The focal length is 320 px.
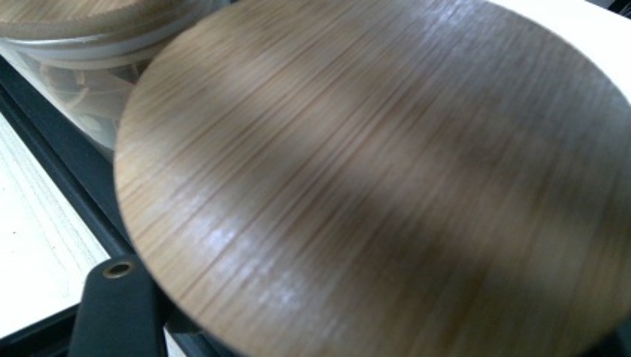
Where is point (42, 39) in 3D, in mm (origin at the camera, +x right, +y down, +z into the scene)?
(-60, -31, 71)

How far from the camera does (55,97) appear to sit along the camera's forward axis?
0.095 metres

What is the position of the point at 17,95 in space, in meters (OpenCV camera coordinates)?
(-0.155, -0.043, 0.167)

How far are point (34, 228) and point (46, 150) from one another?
0.036 metres

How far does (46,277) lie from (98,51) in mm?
111

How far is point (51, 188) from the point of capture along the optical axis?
155mm

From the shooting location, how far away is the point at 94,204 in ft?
0.449

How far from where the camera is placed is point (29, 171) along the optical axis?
0.159 metres

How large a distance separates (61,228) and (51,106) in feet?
0.221

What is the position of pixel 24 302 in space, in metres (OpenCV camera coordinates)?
(-0.118, 0.051, 0.131)

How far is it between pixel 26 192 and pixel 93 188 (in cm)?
4.2

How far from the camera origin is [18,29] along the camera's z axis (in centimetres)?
6.8

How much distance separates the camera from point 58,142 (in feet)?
0.504

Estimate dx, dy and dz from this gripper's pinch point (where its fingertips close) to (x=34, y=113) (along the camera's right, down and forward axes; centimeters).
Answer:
(-15.0, -3.9, 4.9)

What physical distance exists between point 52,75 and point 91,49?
0.068 feet

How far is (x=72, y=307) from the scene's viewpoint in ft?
0.395

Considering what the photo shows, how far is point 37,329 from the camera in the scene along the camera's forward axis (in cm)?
10.9

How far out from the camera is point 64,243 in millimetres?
142

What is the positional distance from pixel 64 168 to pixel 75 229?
28 millimetres
